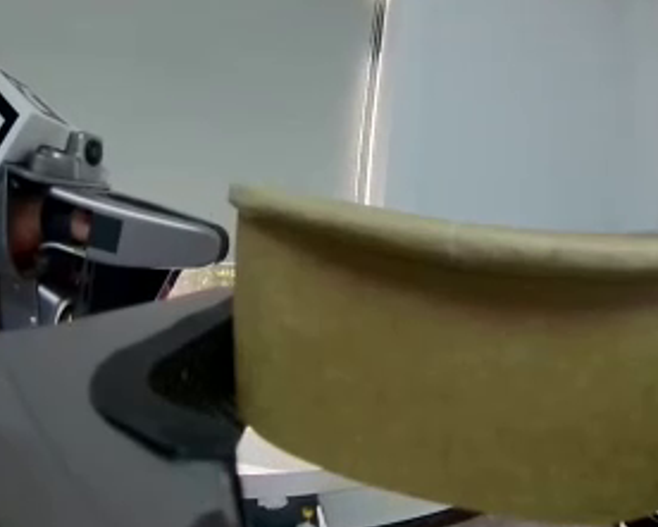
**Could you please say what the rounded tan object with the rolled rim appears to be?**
A paper bowl or tub

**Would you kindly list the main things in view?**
A tan paper bowl, grey and black gripper parts, and a pale wall

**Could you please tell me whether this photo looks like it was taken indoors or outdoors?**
Indoors

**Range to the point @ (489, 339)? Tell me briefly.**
Maybe 6.1 cm.

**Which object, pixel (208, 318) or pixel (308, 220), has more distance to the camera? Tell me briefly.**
Pixel (208, 318) is deeper.

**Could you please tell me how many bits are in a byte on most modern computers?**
Eight

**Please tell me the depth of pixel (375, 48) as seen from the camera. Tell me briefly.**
The camera is 105.7 cm from pixel (375, 48).

